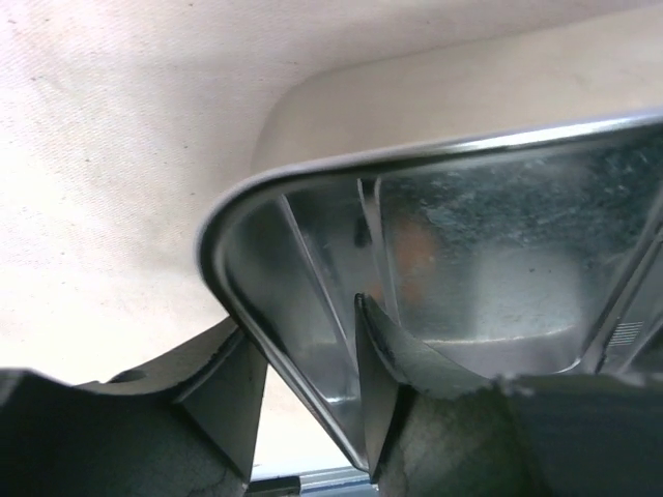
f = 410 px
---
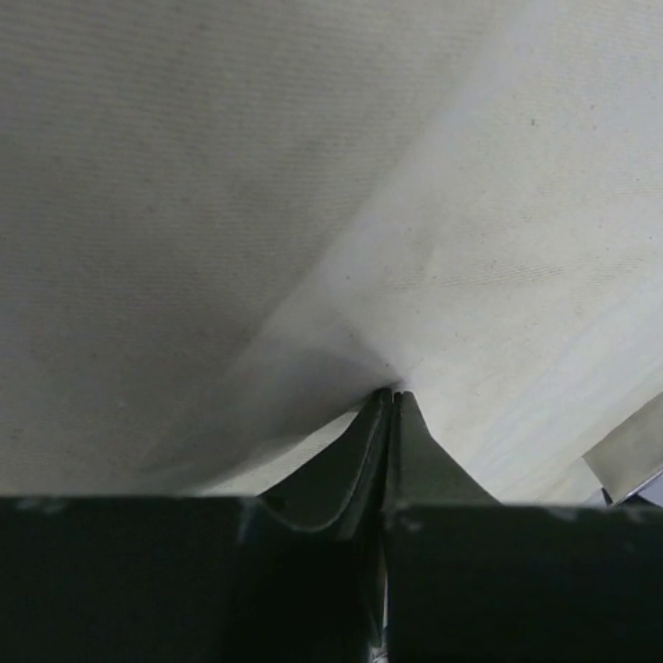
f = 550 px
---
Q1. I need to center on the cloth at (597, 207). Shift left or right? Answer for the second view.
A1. Right

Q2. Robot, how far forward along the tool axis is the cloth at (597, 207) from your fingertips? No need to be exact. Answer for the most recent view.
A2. 23 mm

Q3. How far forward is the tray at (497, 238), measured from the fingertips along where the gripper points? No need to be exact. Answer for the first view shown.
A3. 13 mm

